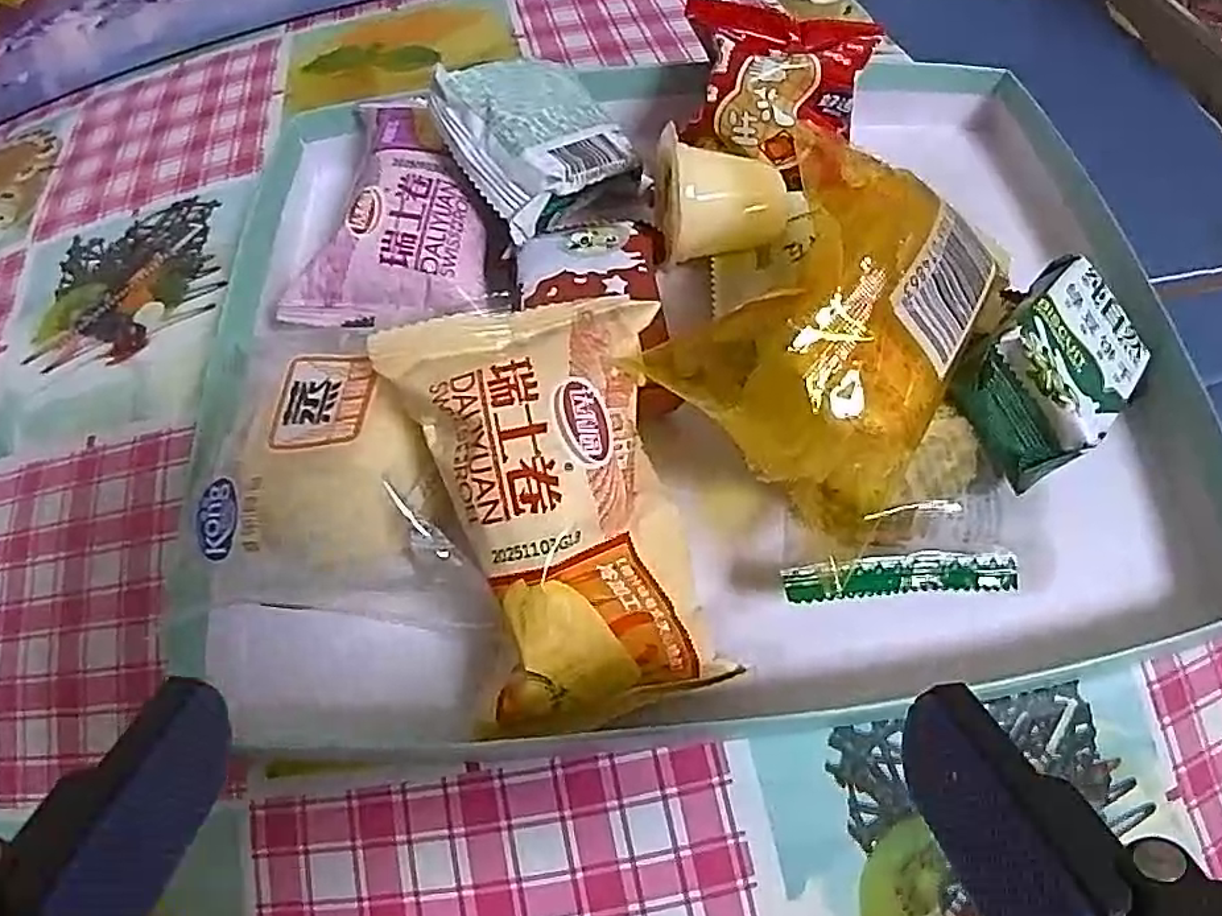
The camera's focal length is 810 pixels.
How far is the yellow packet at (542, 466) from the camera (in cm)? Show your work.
Actual size ~ 9.3 cm
Opposite edges: (509, 315), (599, 724)
Size in pixels = sqrt((599 - 509)**2 + (724 - 315)**2) = 419 px
Distance from the camera = focal length * actual size / size in pixels = 810 * 9.3 / 419 = 18.0 cm
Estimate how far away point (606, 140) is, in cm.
24.5
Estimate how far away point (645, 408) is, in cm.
20.6
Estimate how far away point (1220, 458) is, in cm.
17.8
